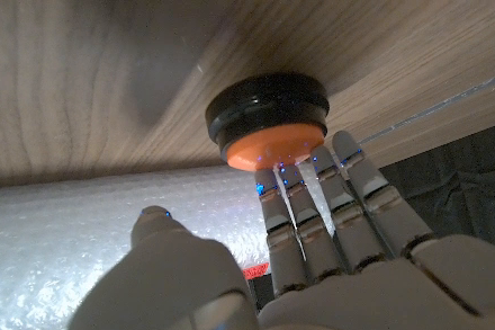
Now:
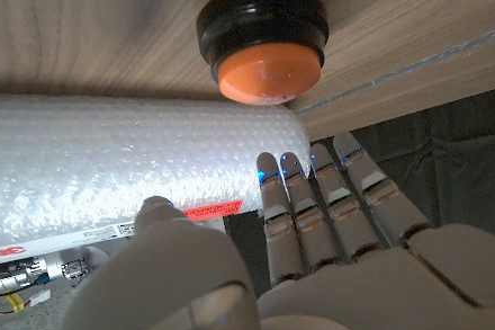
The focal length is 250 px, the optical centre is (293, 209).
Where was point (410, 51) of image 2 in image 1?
[431, 95]
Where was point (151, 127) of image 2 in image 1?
[175, 200]
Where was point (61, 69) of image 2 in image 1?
[91, 156]
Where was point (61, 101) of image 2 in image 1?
[90, 185]
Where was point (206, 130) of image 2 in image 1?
[229, 194]
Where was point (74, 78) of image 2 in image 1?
[103, 161]
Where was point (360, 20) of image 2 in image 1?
[381, 75]
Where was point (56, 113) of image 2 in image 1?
[85, 197]
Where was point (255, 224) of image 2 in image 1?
hidden
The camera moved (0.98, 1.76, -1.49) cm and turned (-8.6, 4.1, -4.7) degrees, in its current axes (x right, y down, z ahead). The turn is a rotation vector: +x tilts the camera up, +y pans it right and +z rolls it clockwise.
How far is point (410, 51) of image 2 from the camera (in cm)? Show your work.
Match in image 1: (431, 95)
Lens distortion: small, but non-square pixels can throw off triangulation
Depth by eye ≈ 24.7 cm
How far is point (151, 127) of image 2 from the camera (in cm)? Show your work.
Match in image 1: (175, 200)
Lens distortion: small, but non-square pixels can throw off triangulation
Depth by eye ≈ 21.9 cm
